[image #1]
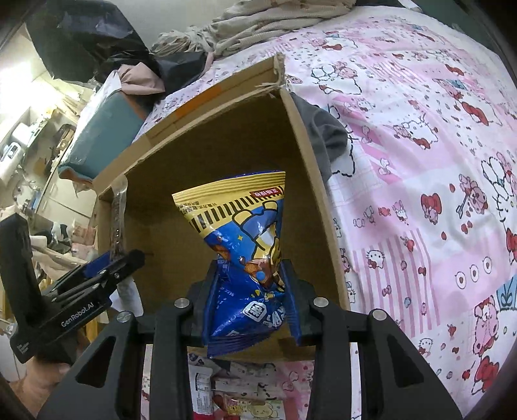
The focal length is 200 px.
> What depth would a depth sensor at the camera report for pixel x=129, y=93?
63.7 cm
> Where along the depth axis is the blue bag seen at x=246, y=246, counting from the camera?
9.6 cm
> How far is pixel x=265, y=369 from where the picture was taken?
17.0 cm
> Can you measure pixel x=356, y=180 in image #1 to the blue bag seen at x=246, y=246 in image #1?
17.3 cm
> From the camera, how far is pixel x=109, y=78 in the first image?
61.3 cm
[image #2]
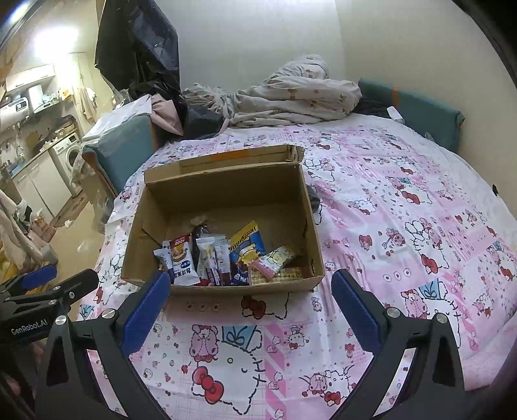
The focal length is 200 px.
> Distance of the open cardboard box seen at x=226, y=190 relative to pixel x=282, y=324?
24.4 cm
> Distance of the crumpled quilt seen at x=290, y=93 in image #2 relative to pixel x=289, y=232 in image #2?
84.4 cm
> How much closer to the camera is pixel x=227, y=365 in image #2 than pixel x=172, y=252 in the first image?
6.3 cm
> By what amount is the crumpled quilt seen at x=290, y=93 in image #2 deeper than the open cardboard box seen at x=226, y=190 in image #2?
51.3 cm
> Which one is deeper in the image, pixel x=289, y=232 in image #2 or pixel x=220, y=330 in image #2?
pixel x=289, y=232 in image #2
